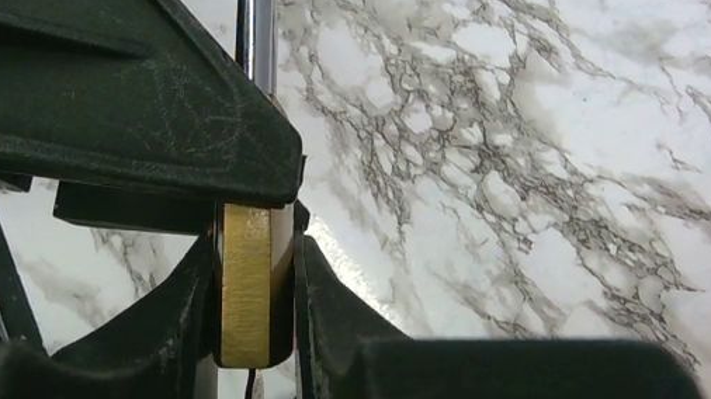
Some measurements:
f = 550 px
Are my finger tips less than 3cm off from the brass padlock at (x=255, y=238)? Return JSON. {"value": false}
